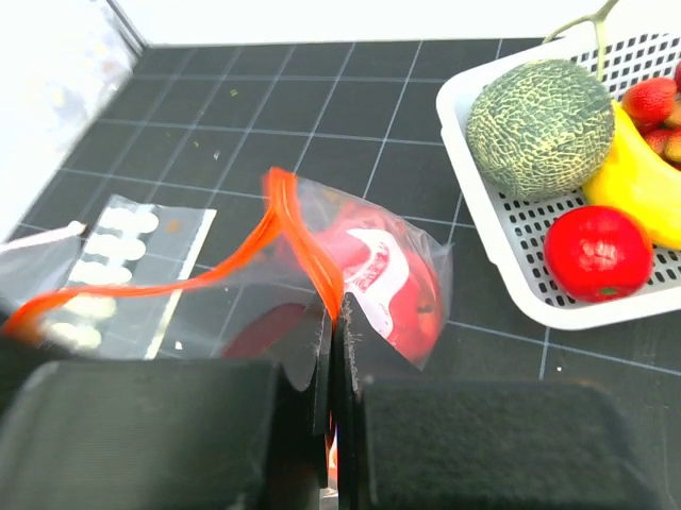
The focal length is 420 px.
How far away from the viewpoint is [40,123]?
653mm

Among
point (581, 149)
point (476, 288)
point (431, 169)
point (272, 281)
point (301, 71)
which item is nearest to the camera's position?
point (581, 149)

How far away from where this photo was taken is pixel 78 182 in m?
0.65

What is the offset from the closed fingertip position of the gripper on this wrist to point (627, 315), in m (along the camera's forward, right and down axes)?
(0.114, 0.185, 0.021)

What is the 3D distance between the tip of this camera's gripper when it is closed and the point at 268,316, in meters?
0.28

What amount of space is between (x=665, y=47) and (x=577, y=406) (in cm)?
49.6

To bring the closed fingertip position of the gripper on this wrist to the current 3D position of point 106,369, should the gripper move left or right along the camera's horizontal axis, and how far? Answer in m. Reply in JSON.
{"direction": "left", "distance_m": 0.017}

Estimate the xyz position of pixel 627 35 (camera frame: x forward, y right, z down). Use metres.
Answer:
(0.375, 0.259, -0.199)

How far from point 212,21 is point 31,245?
0.47m

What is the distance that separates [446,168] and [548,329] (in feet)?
0.69

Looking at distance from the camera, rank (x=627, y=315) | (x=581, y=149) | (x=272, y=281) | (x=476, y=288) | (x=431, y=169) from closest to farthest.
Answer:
1. (x=627, y=315)
2. (x=581, y=149)
3. (x=476, y=288)
4. (x=272, y=281)
5. (x=431, y=169)

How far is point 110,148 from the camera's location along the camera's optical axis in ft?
2.19

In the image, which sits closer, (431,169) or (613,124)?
(613,124)

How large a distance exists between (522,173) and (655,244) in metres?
0.15

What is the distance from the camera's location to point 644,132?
1.279 ft

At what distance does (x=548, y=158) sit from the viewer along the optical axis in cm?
32.0

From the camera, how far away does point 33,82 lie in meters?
0.67

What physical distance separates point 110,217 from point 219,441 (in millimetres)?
636

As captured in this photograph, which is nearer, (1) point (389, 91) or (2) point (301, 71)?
(1) point (389, 91)

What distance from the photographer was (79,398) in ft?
0.11

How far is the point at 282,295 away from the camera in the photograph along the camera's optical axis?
0.42m

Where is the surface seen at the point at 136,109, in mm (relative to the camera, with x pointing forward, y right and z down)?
(698, -347, -245)

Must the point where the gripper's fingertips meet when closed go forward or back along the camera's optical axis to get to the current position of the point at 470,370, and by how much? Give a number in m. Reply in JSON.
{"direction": "forward", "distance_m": 0.221}

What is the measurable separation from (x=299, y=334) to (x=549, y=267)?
0.31 metres

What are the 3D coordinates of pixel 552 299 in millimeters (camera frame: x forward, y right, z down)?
(375, 191, 40)

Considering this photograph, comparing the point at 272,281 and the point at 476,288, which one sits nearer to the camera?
the point at 476,288

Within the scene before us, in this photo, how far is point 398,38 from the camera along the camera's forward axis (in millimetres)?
610
